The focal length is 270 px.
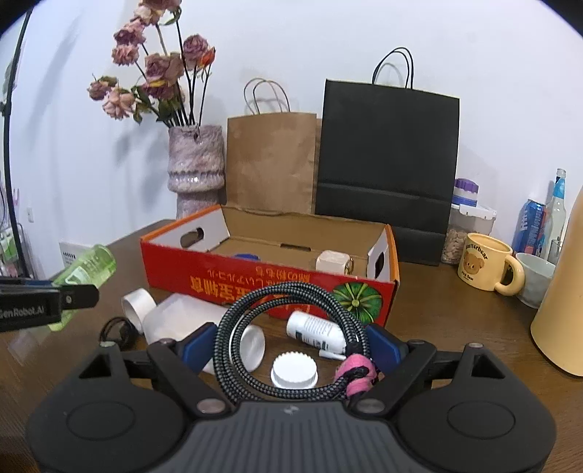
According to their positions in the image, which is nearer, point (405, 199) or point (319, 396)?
point (319, 396)

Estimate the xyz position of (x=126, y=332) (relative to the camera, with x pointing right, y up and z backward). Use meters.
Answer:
(-0.178, -0.075, -0.244)

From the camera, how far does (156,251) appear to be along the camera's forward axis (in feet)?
1.064

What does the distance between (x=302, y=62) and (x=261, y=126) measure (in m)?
0.186

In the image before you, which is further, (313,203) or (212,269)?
(313,203)

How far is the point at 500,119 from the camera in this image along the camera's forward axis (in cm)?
41.7

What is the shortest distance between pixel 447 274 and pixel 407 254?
0.292ft

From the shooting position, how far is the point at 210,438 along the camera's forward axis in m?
0.044

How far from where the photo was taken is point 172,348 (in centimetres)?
9.6

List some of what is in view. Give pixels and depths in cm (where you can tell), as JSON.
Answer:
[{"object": "open red cardboard box", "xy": [255, 283]}, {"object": "black paper bag", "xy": [386, 163], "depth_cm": 43.8}, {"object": "pink tie", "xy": [361, 385]}, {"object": "yellow bear mug", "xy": [485, 265], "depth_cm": 37.4}, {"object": "small black cord", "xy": [116, 329]}, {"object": "white spray bottle", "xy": [315, 329], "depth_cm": 25.8}]

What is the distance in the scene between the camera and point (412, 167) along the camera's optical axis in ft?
1.400

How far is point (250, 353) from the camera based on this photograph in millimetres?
231

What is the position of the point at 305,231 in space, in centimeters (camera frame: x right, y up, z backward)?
(2.2, 5.8, -50.0)

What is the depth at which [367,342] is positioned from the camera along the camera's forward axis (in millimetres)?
129

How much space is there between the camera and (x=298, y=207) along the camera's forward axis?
545 millimetres

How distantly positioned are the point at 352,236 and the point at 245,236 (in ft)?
0.695

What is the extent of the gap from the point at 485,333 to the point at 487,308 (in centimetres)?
7.7

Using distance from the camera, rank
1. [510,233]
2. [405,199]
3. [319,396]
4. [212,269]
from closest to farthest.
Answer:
[319,396] < [212,269] < [405,199] < [510,233]
